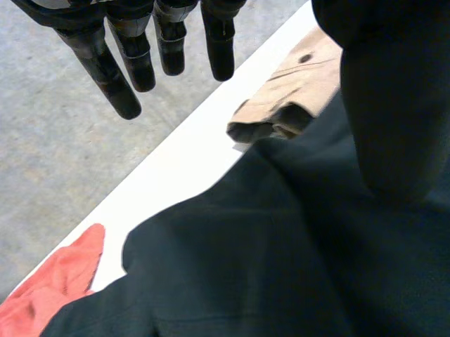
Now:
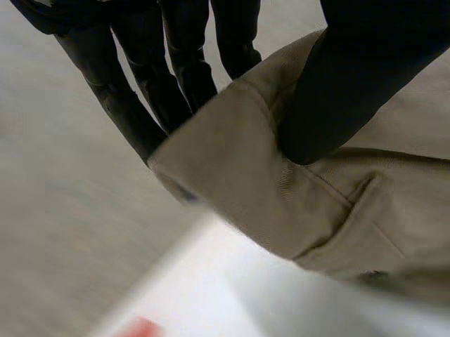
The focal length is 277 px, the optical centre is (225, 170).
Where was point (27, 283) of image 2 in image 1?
out of view
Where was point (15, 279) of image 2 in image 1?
out of view
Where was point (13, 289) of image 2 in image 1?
out of view
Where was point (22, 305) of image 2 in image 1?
out of view
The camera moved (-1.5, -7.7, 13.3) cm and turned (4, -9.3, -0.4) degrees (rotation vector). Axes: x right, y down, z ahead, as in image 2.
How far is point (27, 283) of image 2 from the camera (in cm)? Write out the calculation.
Same point in image 1: out of view, so can't triangulate
Depth ≈ 51.8 cm
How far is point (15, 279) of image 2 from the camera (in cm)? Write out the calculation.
Same point in image 1: out of view, so can't triangulate
Depth ≈ 51.3 cm
